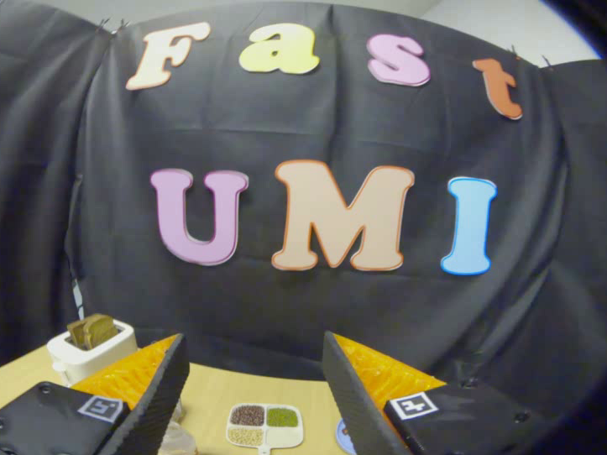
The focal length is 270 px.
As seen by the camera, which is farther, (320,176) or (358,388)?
(320,176)

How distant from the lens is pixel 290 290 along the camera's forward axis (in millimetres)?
697

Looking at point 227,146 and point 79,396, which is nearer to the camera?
point 79,396

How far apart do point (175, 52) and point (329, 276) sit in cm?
94.3

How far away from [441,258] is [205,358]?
772 mm

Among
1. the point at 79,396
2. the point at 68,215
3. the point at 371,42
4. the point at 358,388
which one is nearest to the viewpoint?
the point at 79,396

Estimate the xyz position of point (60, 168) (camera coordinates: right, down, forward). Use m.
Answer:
(-0.835, -0.250, 0.665)

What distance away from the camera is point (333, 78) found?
2.096 feet

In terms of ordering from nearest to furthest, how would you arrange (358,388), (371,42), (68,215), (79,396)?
(79,396) < (358,388) < (371,42) < (68,215)

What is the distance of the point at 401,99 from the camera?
631 millimetres

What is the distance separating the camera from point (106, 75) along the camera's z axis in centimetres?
68.6

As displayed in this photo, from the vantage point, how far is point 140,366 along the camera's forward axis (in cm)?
9.3

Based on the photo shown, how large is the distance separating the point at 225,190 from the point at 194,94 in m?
0.36

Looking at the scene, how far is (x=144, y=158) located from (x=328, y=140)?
54.6 cm

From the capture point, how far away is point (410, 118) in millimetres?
633

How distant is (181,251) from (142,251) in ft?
0.49

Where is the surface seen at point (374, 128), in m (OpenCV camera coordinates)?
(0.187, -0.287, 0.646)

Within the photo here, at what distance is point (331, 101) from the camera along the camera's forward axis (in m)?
0.65

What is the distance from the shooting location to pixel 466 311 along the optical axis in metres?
0.63

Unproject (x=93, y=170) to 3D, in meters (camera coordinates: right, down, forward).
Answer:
(-0.709, -0.233, 0.728)

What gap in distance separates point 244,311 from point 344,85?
75.9 cm

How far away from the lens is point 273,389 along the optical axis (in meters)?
0.53
